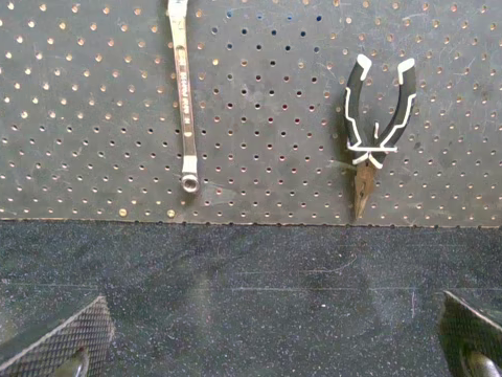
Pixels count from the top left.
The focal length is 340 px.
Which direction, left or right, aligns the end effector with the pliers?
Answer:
right
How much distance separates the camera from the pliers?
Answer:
~33.5 cm
